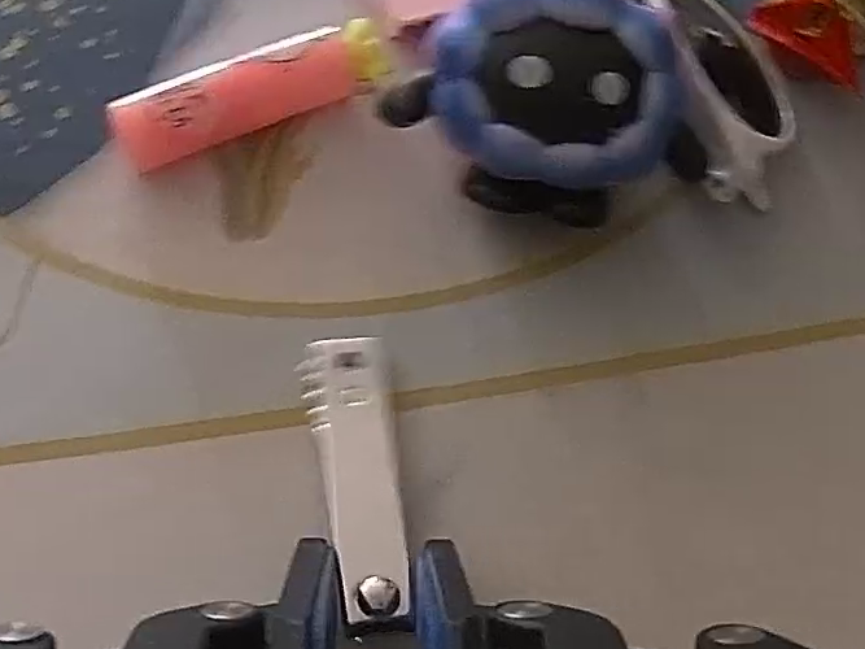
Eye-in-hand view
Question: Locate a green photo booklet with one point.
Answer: This photo doesn't show any green photo booklet.

Question: Locate the white sunglasses and estimate the distance from the camera (cm).
Answer: (656, 13), 17.4 cm

Question: Give a pixel on the table, and its distance along the optical axis in cm.
Answer: (838, 506), 18.0 cm

Question: What does the pink tube measure across? Measure in cm.
Answer: 1.7 cm

